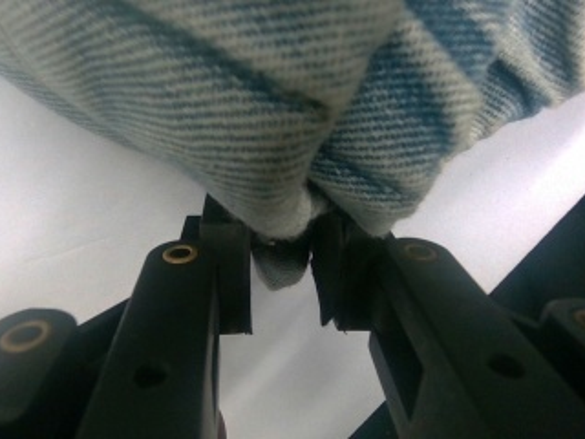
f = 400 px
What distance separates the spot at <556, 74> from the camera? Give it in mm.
77
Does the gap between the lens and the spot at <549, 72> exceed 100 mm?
no
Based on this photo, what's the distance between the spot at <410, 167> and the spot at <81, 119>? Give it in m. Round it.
0.07
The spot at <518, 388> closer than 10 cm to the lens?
yes
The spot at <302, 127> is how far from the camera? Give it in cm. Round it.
7
